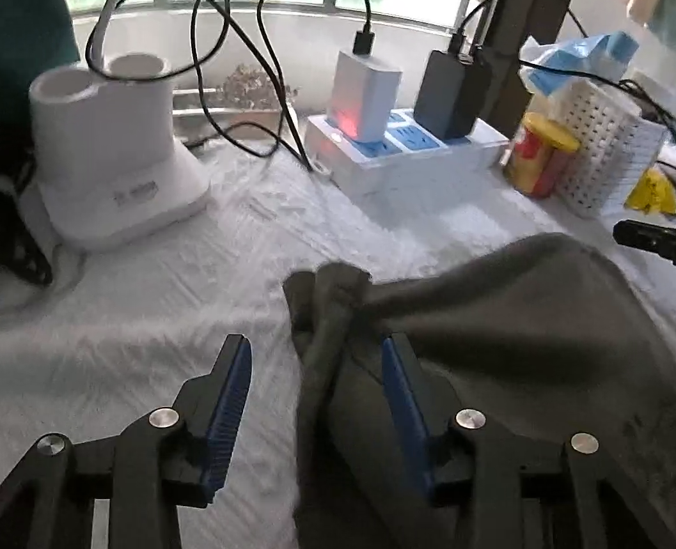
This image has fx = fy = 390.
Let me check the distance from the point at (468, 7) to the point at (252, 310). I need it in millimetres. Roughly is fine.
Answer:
2145mm.
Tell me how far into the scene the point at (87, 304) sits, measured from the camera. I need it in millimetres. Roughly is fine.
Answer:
161mm.
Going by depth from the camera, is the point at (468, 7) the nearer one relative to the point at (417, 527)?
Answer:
No.
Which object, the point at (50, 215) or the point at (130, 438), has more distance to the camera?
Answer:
The point at (50, 215).
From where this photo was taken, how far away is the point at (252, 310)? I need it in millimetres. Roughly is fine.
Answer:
187mm.
